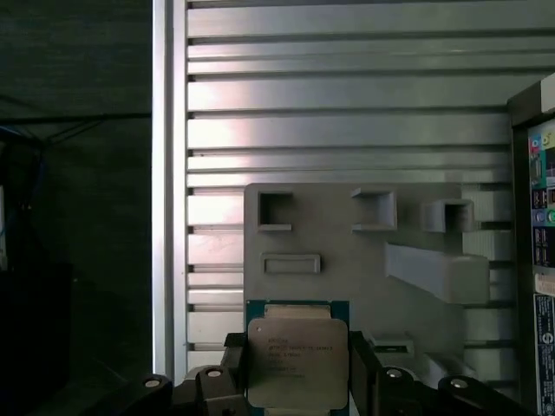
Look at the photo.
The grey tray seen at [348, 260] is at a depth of 0.34 m.
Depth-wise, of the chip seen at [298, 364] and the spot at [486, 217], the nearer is the chip seen at [298, 364].
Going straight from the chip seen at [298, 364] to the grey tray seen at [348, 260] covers 0.21 m.
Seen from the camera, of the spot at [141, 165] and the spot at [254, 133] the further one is the spot at [141, 165].
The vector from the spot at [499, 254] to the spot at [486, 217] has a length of 0.04 m.
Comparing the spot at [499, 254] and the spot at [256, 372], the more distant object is the spot at [499, 254].
